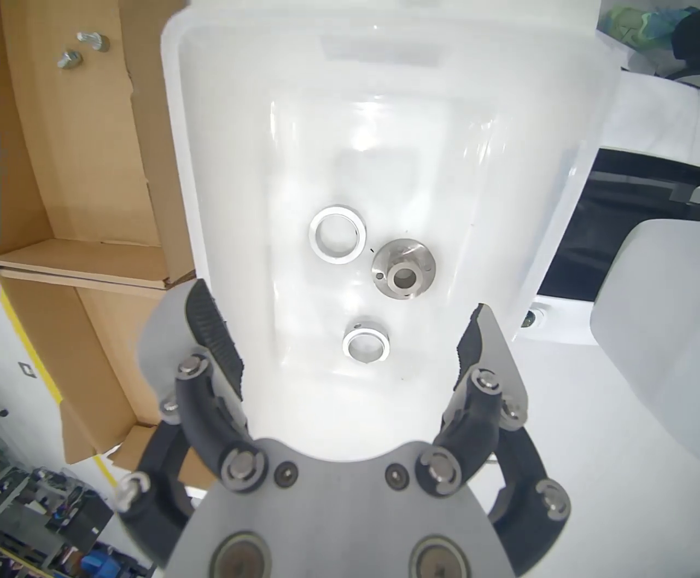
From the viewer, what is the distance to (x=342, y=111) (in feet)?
0.629

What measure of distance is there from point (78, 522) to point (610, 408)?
4.282 m

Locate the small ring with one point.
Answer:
(366, 340)

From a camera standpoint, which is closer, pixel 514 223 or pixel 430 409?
pixel 514 223

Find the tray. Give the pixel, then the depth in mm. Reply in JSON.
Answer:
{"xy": [180, 136], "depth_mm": 125}

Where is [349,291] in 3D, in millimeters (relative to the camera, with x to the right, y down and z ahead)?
(9, -1, 257)

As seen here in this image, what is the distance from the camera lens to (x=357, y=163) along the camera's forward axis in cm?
20.7

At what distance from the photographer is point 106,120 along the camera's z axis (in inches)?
8.43

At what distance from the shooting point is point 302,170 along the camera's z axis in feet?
0.701

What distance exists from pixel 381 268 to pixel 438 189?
78 mm

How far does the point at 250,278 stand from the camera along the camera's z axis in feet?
0.870

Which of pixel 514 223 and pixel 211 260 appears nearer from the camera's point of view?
pixel 211 260

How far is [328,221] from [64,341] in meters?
0.365

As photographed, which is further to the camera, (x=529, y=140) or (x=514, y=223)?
(x=514, y=223)

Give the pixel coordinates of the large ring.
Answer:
[337,235]

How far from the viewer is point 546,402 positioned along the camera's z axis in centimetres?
115.0

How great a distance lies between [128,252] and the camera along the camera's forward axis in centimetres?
24.9

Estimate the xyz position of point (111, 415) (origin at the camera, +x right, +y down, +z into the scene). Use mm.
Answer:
(-349, 186, 375)

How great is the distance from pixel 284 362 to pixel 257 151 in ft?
0.724

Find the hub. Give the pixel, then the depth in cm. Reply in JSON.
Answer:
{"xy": [403, 268], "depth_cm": 21.9}

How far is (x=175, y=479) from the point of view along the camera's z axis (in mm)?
70
